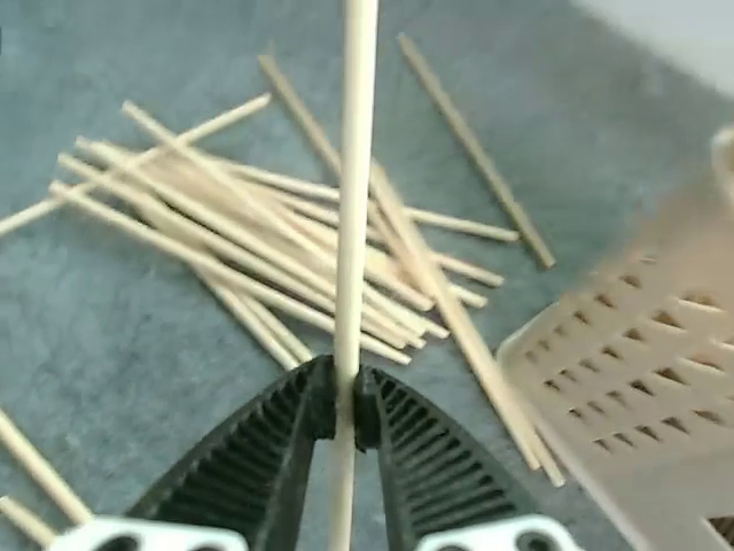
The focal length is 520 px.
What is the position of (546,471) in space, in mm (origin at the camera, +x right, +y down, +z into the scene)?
(85, 93, 242)

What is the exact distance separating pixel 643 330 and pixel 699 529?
9.3 cm

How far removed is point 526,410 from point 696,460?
76mm

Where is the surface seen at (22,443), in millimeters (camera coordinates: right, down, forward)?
(-140, 72, 216)

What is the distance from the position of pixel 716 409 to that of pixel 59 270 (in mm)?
282

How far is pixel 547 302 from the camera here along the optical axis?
0.945ft

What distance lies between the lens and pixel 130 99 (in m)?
0.32

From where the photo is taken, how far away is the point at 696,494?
197mm

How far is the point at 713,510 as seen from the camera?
0.19 meters

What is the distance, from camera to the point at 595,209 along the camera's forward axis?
32.7 cm

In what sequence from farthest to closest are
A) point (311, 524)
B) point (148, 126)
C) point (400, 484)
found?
1. point (148, 126)
2. point (311, 524)
3. point (400, 484)

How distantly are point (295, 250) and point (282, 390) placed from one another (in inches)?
6.63

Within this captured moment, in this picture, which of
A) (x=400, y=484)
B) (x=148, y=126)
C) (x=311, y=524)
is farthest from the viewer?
(x=148, y=126)

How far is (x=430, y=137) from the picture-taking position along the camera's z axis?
1.104 feet

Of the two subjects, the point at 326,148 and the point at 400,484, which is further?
the point at 326,148

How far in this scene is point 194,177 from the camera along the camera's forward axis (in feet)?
0.91

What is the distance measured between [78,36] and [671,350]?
37.7cm

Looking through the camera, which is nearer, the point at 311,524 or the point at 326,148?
the point at 311,524

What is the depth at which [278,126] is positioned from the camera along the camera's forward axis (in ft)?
1.06

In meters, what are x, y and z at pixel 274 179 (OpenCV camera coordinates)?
(-0.049, -0.050, 0.291)

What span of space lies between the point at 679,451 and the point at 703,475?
0.01m

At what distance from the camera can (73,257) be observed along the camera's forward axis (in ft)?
0.86

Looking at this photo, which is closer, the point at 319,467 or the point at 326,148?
the point at 319,467
